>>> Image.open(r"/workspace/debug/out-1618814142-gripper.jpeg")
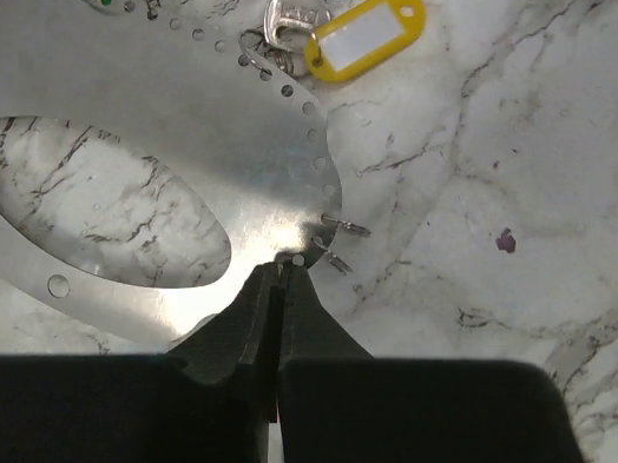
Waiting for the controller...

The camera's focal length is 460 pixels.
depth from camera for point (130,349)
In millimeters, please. 190 mm
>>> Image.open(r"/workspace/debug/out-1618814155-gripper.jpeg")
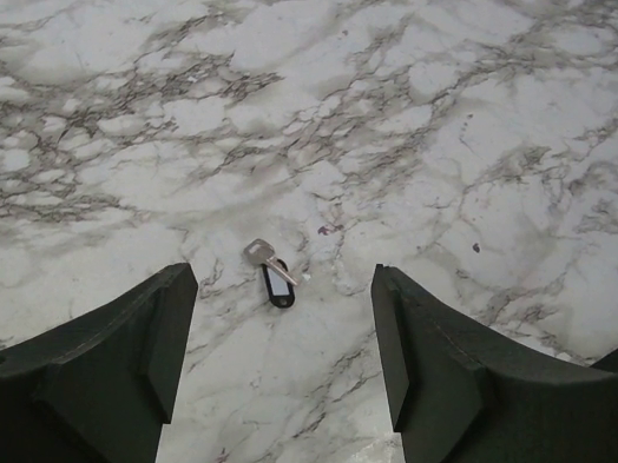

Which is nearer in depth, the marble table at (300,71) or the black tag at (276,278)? The black tag
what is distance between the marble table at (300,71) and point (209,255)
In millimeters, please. 221 mm
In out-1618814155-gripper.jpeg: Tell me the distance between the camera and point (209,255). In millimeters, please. 385 mm
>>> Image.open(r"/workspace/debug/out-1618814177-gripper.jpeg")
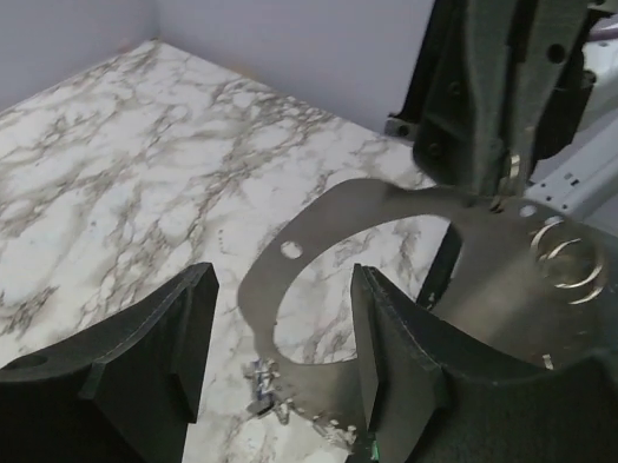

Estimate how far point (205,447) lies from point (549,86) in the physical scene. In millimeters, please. 424 mm
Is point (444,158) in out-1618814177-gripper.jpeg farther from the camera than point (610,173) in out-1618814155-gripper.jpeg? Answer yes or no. No
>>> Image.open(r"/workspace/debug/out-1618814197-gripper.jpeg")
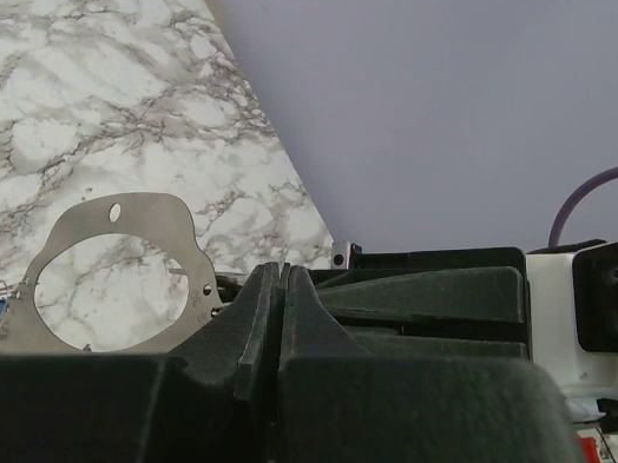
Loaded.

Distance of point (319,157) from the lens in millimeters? 777 mm
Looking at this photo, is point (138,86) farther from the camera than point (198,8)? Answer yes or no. No
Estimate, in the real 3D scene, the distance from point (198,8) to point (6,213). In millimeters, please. 483 mm
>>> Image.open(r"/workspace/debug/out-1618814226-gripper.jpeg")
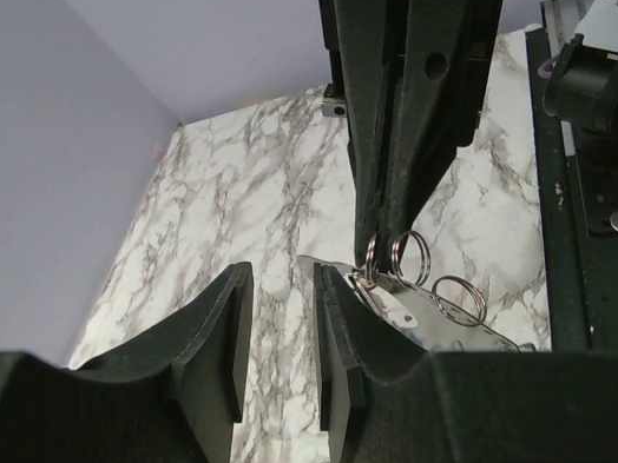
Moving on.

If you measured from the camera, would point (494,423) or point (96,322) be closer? Point (494,423)
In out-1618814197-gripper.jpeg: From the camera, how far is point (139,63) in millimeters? 570 mm
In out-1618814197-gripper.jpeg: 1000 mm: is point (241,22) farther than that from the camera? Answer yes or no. No
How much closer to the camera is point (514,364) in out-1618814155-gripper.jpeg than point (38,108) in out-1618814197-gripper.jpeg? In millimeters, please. 365 mm
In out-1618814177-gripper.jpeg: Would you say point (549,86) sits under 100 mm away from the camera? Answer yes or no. No
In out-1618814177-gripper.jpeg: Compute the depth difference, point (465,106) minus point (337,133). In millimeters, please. -624 mm
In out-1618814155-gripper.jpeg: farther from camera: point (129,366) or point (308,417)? Point (308,417)
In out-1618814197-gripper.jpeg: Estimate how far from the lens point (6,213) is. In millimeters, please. 381 mm
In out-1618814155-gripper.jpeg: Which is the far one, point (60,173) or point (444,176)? Point (444,176)
